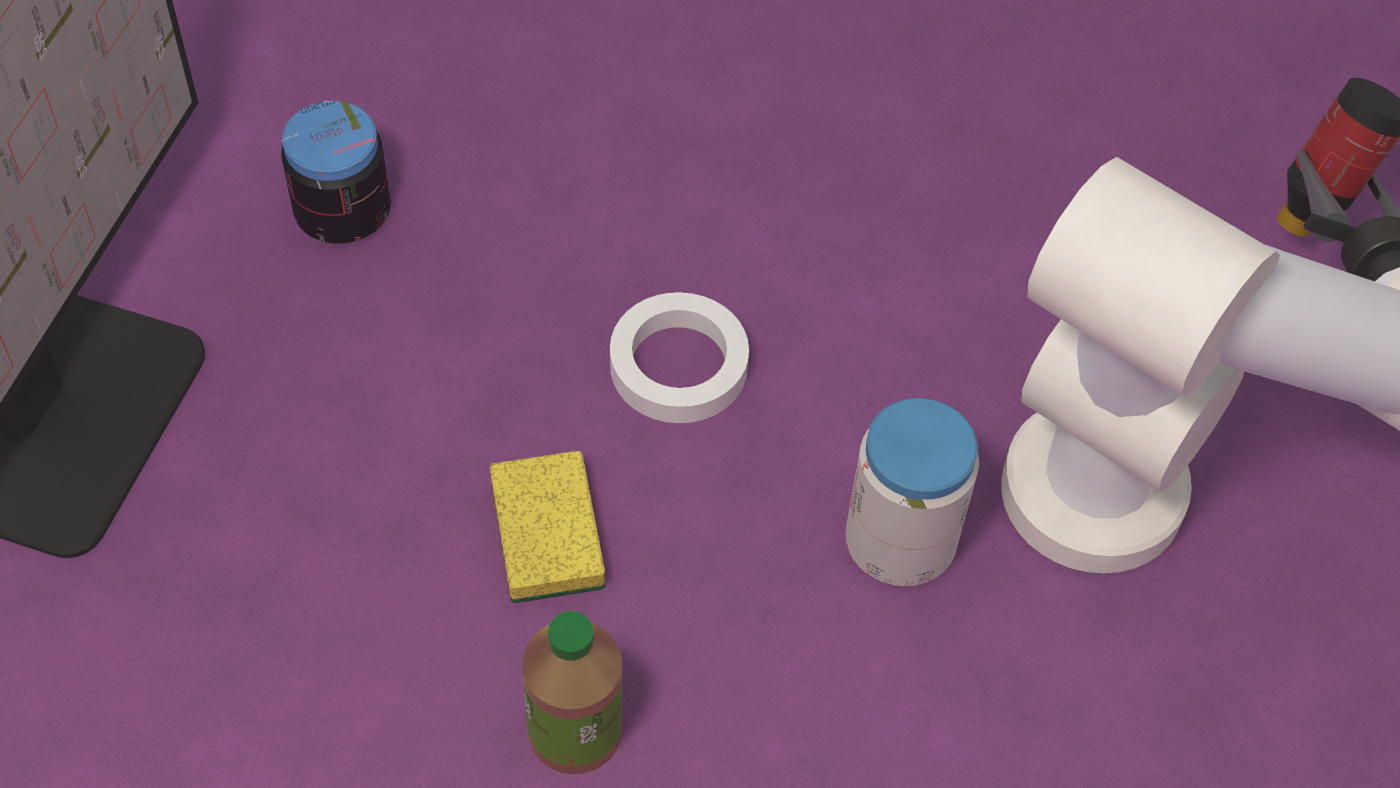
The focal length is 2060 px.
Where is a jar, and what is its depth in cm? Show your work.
Position in the image: (911, 491)
Edges: (855, 478), (967, 506)
Span in pixels = sqrt((967 - 855)^2 + (506 - 478)^2) = 115 px
Physical span ≈ 8.2 cm
Distance from the camera = focal length * physical span / span in pixels = 2060 * 8.2 / 115 = 146.9 cm
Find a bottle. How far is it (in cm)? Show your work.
Position in the image: (573, 694)
Edges: (524, 692), (621, 692)
Span in pixels = 621 - 524 = 97 px
Physical span ≈ 6.5 cm
Distance from the camera = focal length * physical span / span in pixels = 2060 * 6.5 / 97 = 138.0 cm
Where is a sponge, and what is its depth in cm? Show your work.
Position in the image: (547, 527)
Edges: (500, 534), (594, 518)
Span in pixels = sqrt((594 - 500)^2 + (534 - 518)^2) = 95 px
Physical span ≈ 7.1 cm
Distance from the camera = focal length * physical span / span in pixels = 2060 * 7.1 / 95 = 154.0 cm
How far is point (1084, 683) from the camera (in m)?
1.520
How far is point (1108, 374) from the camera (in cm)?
138.2
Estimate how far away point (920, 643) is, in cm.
153.4
